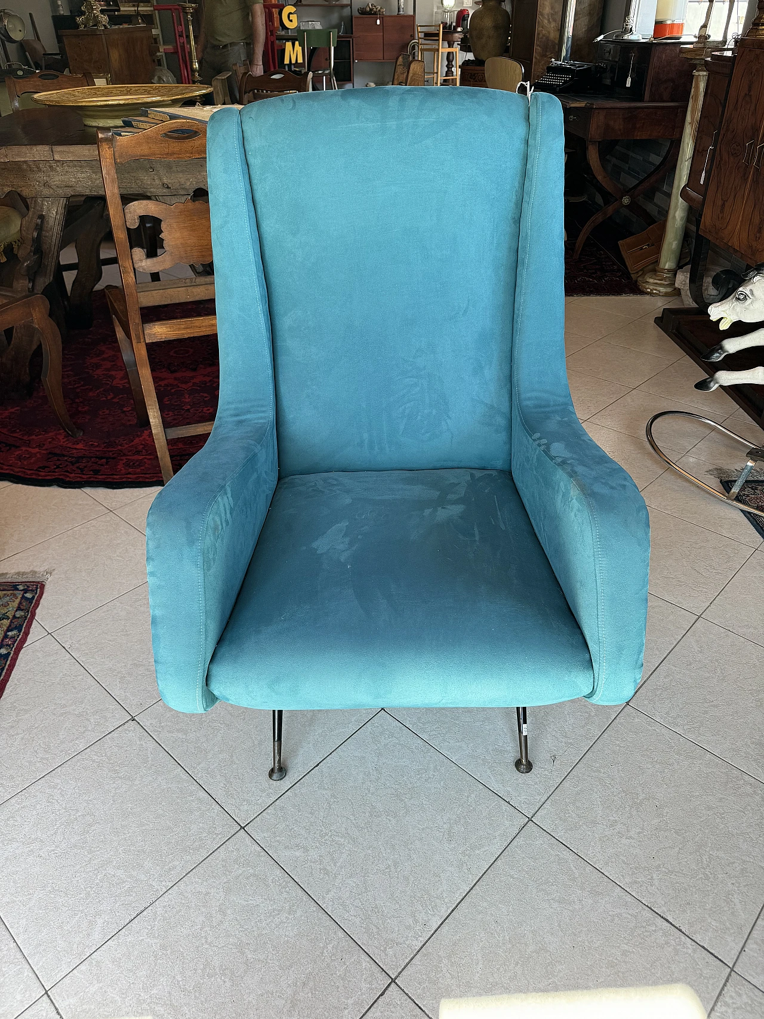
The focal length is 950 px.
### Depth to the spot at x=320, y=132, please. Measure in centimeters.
143.0 centimeters

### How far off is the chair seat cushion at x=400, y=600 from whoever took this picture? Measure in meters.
1.294 meters

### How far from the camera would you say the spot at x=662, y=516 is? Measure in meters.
2.122 meters

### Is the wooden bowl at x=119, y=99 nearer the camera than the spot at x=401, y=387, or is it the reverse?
The spot at x=401, y=387

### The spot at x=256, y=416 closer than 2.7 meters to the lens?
Yes

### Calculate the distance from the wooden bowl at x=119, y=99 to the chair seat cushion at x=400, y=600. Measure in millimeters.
1744 millimeters

